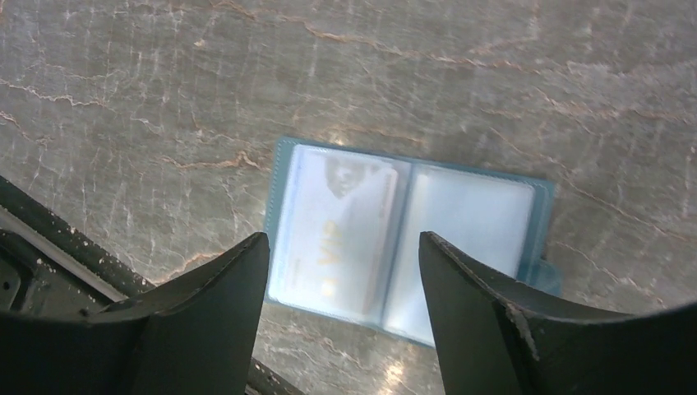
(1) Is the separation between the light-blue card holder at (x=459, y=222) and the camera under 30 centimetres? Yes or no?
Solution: yes
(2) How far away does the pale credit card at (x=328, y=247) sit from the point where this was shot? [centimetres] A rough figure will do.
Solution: 21 centimetres
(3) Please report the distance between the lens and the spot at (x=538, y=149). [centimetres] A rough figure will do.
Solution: 19 centimetres
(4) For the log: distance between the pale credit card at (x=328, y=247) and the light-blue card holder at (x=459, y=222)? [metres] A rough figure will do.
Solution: 0.07 metres
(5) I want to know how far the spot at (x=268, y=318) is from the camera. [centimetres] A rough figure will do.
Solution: 23 centimetres
